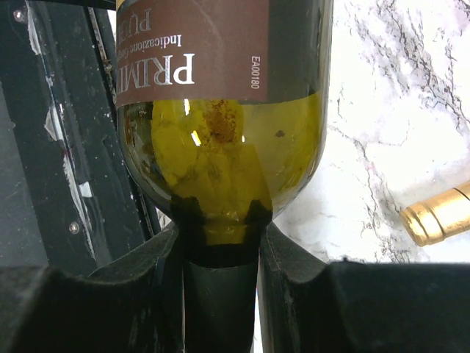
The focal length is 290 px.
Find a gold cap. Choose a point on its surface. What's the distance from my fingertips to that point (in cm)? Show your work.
Where the fingertips would meet: pixel (225, 216), depth: about 14.9 cm
Gold cap: pixel (433, 220), depth: about 18.9 cm
Ahead = object depth - fingertip depth = 18.9 - 14.9 = 4.0 cm
Right of the fingertips: about 13.6 cm
Down from the fingertips: about 0.8 cm
Total distance = sqrt(ahead^2 + right^2 + down^2) = sqrt(4.0^2 + 13.6^2 + 0.8^2) = 14.2 cm
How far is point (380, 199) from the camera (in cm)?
23.8
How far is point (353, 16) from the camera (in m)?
0.24
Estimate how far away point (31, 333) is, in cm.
3.6
